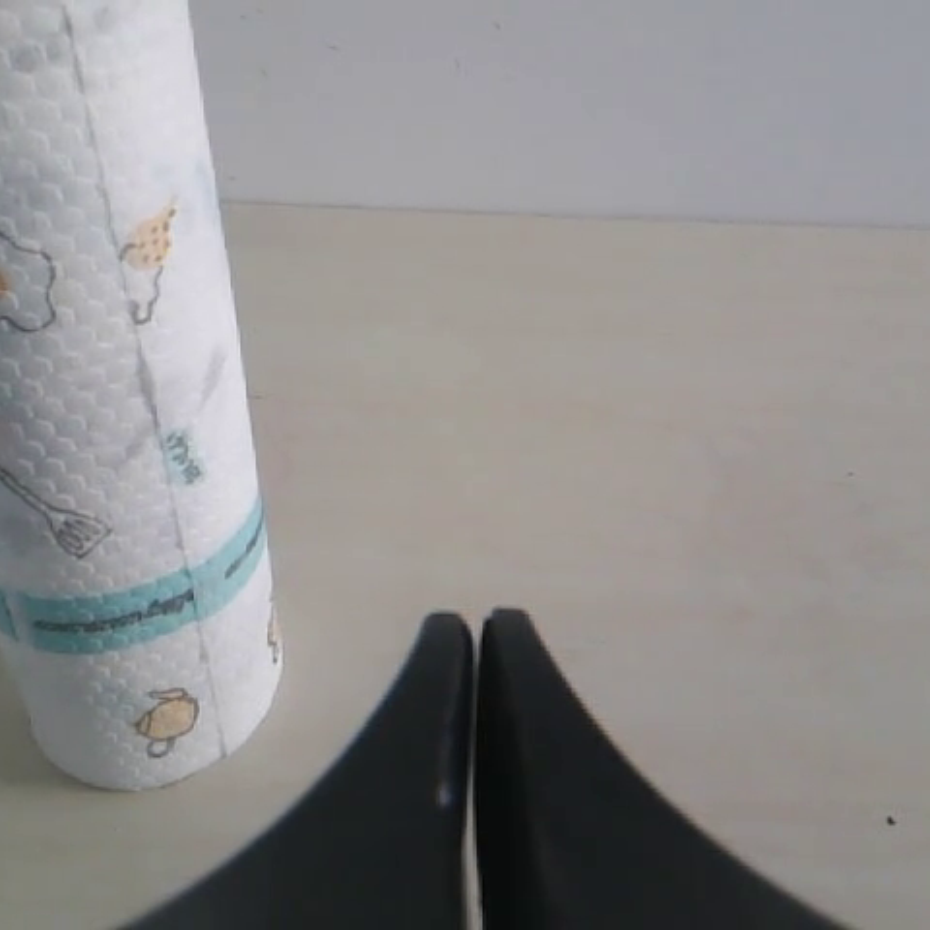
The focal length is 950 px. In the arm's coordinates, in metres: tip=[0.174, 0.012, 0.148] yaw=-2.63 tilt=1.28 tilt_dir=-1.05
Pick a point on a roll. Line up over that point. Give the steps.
Roll: at (80, 371)
Spot straight below the gripper: below the picture
Error right in the picture ~ -0.089 m
Error up in the picture ~ 0.104 m
Picture right, in the arm's axes = (cos(yaw), sin(yaw)) = (cos(-2.63), sin(-2.63)) = (-0.872, -0.490)
Picture up, in the arm's axes = (-sin(yaw), cos(yaw)) = (0.490, -0.872)
Move = error right * picture right + error up * picture up = -0.089 * (-0.872, -0.490) + 0.104 * (0.490, -0.872) = (0.129, -0.047) m
Goal = tip + move = (0.174, 0.012) + (0.129, -0.047) = (0.303, -0.035) m
Length of the move = sqrt(0.129**2 + (-0.047)**2) = 0.137 m
Lined up before the move (within 0.02 m)? 0.137 >= 0.02, so no
